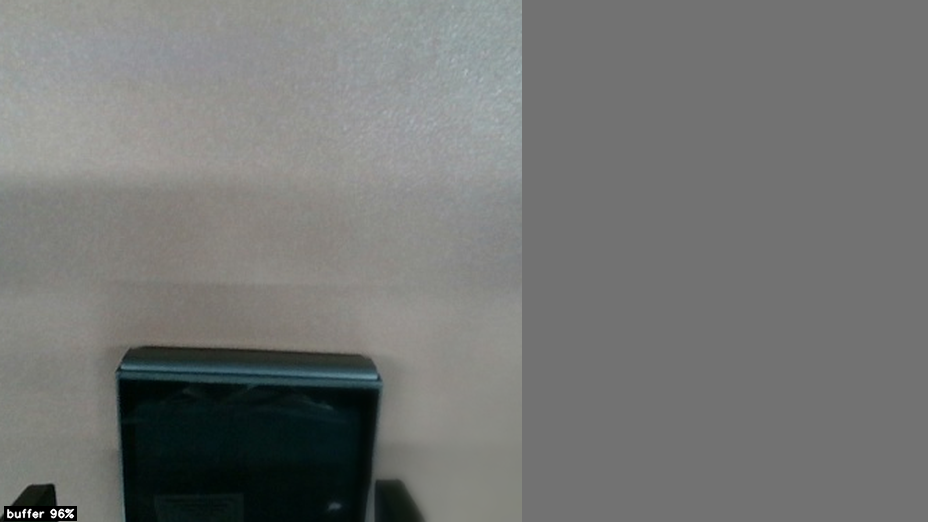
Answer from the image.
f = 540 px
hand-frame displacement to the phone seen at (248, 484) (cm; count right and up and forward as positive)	(1.0, 1.0, -1.4)
